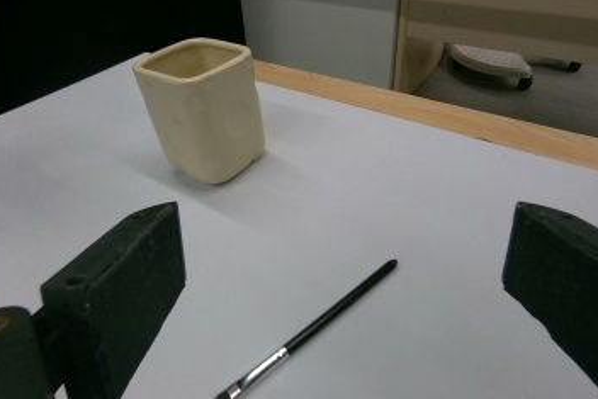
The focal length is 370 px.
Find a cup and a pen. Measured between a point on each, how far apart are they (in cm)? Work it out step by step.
Cup: pixel (199, 118), depth ≈ 29.2 cm
Pen: pixel (248, 377), depth ≈ 21.4 cm
Difference across the image ≈ 17.6 cm
Depth difference = 29.2 − 21.4 = 7.8 cm
Distance = √(difference across the image² + depth difference²) = √(17.6² + 7.8²) = 19.3 cm
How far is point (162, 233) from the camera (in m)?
0.084
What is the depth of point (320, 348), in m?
0.225
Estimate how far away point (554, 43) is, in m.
1.147
